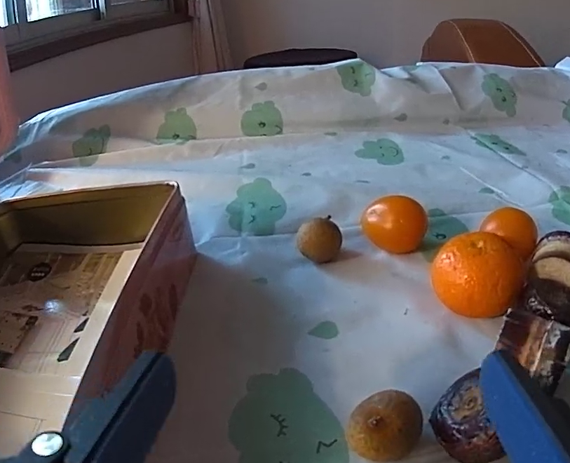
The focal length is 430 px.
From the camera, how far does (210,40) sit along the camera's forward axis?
222.2 cm

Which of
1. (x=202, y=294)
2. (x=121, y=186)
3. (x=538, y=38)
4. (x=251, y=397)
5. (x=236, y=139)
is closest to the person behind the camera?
(x=251, y=397)

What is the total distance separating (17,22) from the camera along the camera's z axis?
114.5 centimetres

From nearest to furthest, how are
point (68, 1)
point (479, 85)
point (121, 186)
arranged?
point (121, 186), point (479, 85), point (68, 1)

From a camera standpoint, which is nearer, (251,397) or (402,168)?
(251,397)

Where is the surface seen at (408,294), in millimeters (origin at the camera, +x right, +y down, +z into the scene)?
(64, 33, 215)

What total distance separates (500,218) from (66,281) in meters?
0.265

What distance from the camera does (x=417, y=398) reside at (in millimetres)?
158

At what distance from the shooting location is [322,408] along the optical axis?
0.159 metres

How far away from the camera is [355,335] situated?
0.633 feet

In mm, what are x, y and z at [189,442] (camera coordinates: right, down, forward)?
(-39, 81, 150)

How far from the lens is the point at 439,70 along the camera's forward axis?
1.553ft

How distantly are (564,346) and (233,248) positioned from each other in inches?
7.64

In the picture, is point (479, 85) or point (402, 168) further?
point (479, 85)

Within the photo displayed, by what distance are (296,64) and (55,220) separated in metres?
1.903

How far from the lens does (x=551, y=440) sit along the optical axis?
0.063m

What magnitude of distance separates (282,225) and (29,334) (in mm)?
175

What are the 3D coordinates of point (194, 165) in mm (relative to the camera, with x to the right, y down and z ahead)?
(-84, -60, 387)

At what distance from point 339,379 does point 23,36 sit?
1.580 meters

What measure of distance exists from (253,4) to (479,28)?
1532 mm

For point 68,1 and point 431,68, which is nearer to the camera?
point 431,68

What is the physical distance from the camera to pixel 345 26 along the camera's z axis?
2335 mm

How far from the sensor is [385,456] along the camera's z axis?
0.127 m
